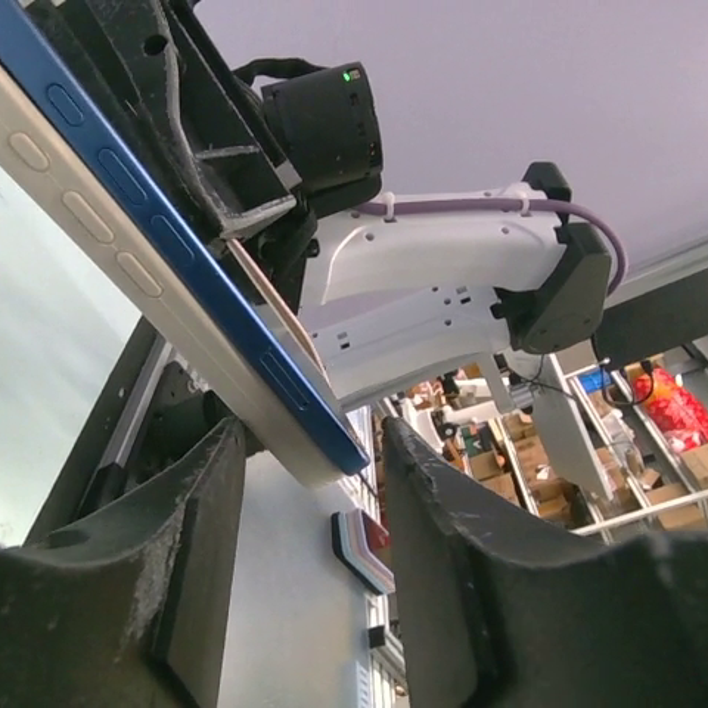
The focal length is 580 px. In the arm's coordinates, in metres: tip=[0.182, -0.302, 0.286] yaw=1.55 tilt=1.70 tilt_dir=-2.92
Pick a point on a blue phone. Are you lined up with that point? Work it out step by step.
Blue phone: pixel (112, 154)
Going straight down, the gripper lands at: (312, 426)
Error right in the picture ≈ -0.079 m
Error up in the picture ≈ -0.003 m
Picture right, in the arm's axes = (cos(yaw), sin(yaw)) = (cos(1.55), sin(1.55)) = (0.021, 1.000)
Picture up, in the arm's axes = (-sin(yaw), cos(yaw)) = (-1.000, 0.021)
Move = error right × picture right + error up × picture up = -0.079 × (0.021, 1.000) + (-0.003) × (-1.000, 0.021) = (0.001, -0.079) m
New position = tip + move = (0.182, -0.302) + (0.001, -0.079) = (0.183, -0.381) m
Distance to move = √(0.001² + (-0.079)²) = 0.079 m
Lined up (within 0.02 m)? 0.079 ≥ 0.02, so no
